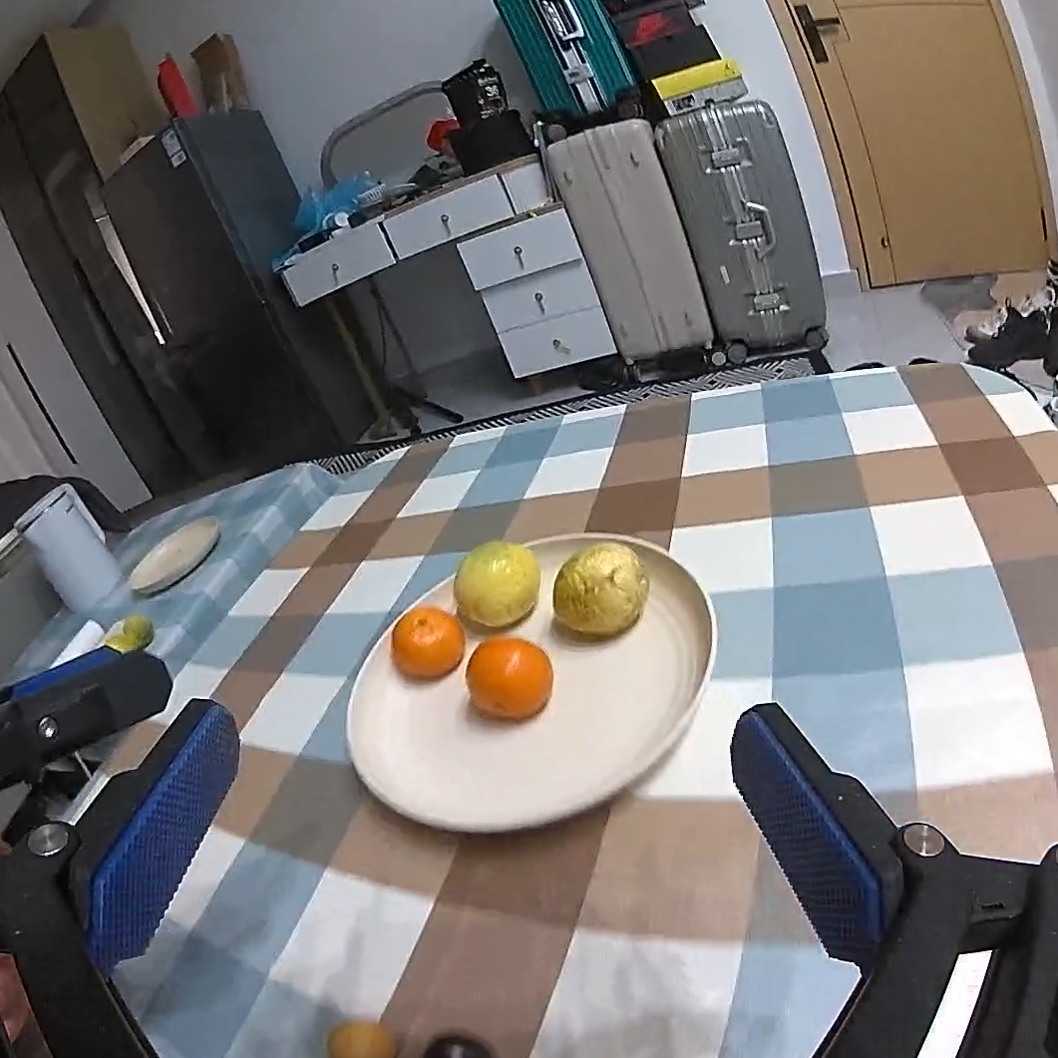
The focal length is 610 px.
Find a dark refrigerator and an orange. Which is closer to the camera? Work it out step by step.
Dark refrigerator: pixel (193, 218), depth ≈ 179.9 cm
Orange: pixel (509, 673), depth ≈ 28.4 cm
Depths: 28.4 < 179.9
Closer to the camera: orange
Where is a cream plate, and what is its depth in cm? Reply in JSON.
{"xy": [176, 556], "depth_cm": 95.4}
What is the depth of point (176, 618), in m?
0.801
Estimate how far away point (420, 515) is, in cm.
55.2
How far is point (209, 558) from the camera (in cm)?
93.2
